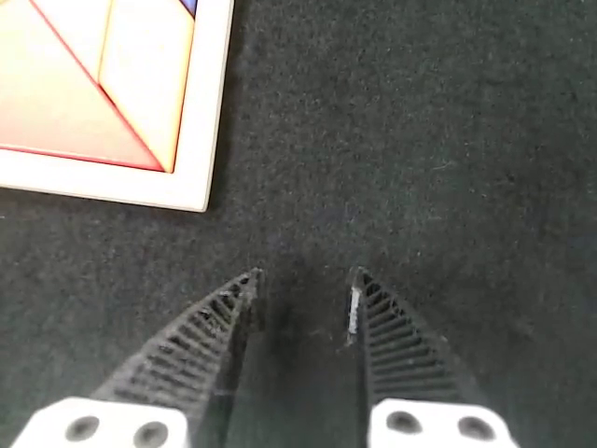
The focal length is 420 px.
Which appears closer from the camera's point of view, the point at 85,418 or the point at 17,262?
the point at 85,418

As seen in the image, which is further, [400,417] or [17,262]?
[17,262]

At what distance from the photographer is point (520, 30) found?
151 millimetres

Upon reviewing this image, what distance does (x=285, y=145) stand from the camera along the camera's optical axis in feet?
0.46

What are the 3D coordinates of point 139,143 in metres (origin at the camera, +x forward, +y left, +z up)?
(0.132, 0.048, 0.023)

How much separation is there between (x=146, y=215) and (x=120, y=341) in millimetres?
40

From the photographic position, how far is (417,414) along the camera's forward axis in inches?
2.99

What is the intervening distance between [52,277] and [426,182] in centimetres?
12.5

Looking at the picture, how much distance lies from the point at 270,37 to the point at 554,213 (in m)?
0.12

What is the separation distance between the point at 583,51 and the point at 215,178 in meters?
0.14

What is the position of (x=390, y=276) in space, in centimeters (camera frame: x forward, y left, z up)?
(14.2, -3.3, -2.0)

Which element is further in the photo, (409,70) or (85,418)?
(409,70)

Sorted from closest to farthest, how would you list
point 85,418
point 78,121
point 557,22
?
point 85,418 < point 78,121 < point 557,22

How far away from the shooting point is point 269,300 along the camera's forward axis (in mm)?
137

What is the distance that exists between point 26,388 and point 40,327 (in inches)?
0.75

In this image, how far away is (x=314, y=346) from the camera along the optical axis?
0.452 ft

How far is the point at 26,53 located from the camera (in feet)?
0.43

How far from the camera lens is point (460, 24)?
14.9cm

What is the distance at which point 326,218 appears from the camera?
14.1 centimetres

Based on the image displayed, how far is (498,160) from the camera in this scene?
0.15 meters

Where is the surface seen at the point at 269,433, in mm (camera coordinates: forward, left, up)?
(134, 8, -68)

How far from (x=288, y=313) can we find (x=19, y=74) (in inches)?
4.41

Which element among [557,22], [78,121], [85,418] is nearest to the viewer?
[85,418]
